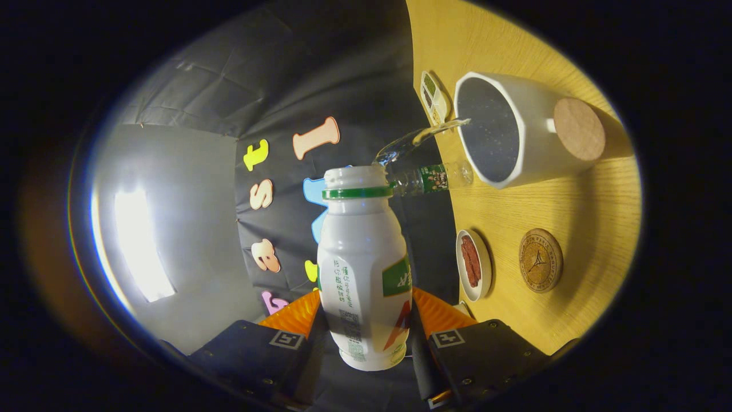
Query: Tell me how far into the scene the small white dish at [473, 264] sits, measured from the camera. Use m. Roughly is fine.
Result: 0.35 metres
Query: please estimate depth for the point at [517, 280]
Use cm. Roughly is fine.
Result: 20 centimetres
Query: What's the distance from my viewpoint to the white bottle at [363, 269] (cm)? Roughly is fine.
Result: 8 centimetres
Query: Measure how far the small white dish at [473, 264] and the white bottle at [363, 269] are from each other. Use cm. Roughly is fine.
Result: 37 centimetres
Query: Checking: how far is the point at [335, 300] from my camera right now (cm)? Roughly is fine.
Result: 9 centimetres
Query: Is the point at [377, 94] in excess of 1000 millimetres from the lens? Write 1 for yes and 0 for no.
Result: 0
